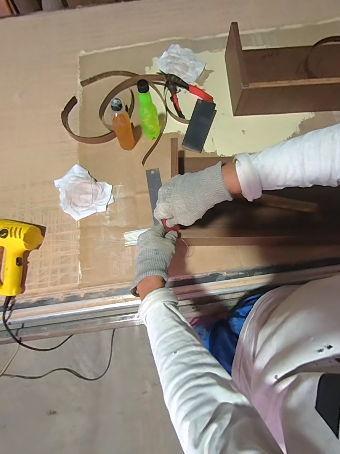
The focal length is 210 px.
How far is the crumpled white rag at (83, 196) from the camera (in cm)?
68.8
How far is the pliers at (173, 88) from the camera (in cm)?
78.3
